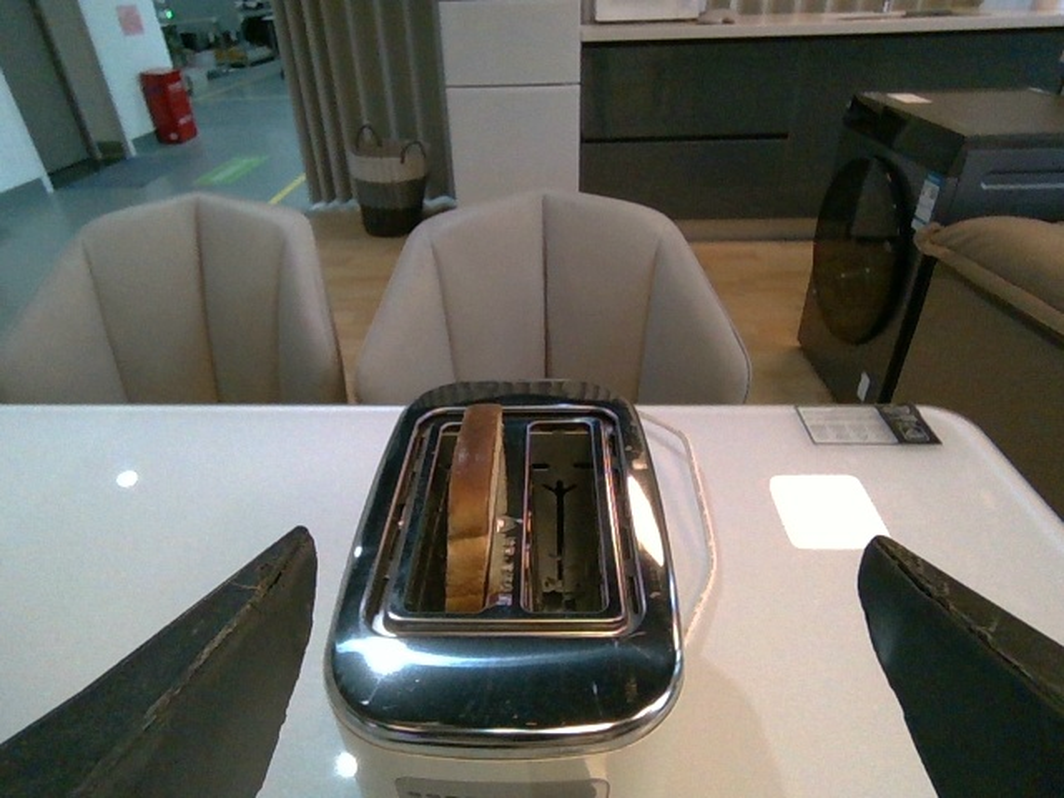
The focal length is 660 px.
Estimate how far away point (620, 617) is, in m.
0.283
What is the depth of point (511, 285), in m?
0.907
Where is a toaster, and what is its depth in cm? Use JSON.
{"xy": [501, 667], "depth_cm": 26.4}
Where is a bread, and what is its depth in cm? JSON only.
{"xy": [479, 499], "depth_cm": 30.1}
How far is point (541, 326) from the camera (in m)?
0.933
